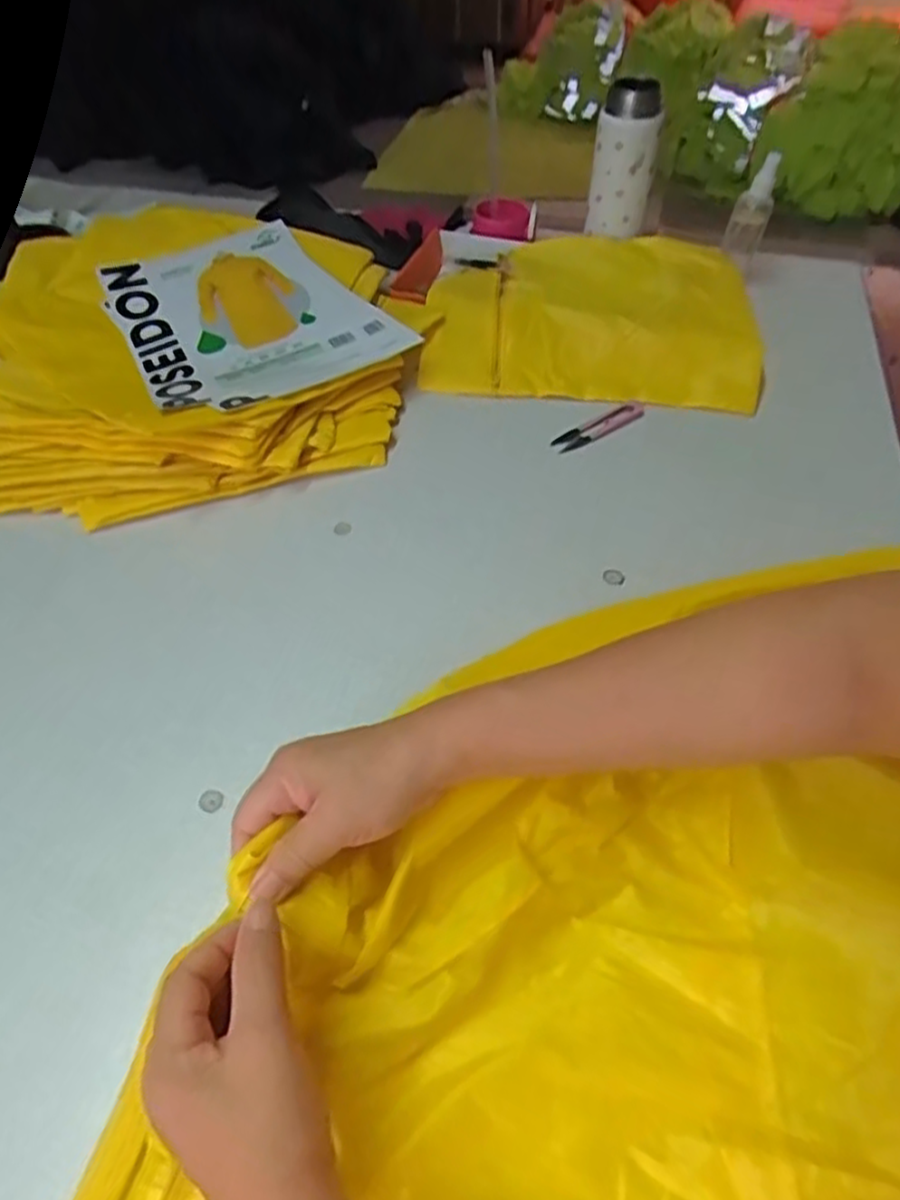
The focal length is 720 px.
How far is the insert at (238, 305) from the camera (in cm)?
71.7
